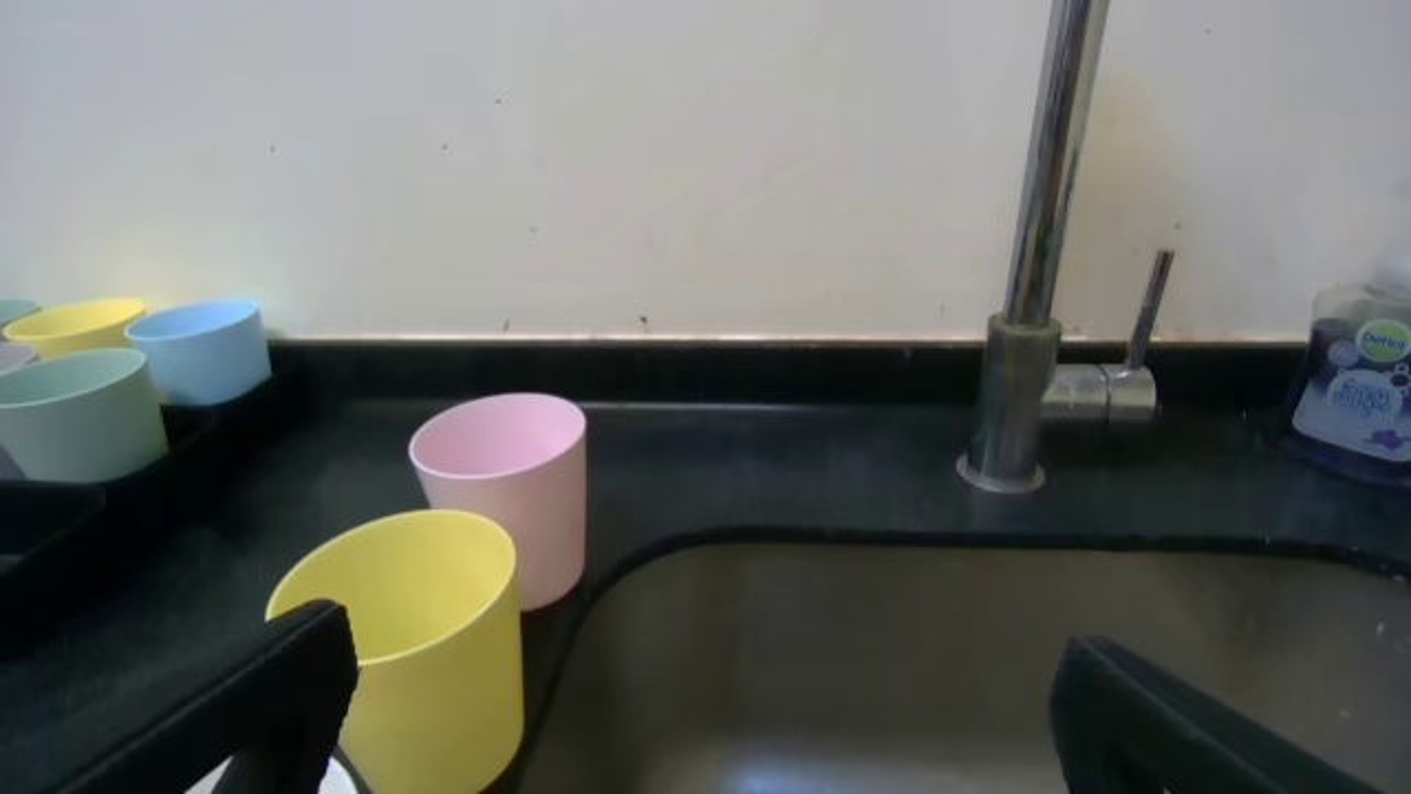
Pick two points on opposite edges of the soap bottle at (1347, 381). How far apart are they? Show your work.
True size ~ 10.2 cm
Endpoints: (1347, 285), (1347, 475)
Apparent size = 475 - 285 = 190 px
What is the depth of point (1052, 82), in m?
0.312
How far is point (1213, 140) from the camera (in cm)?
39.1
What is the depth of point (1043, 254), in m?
0.333
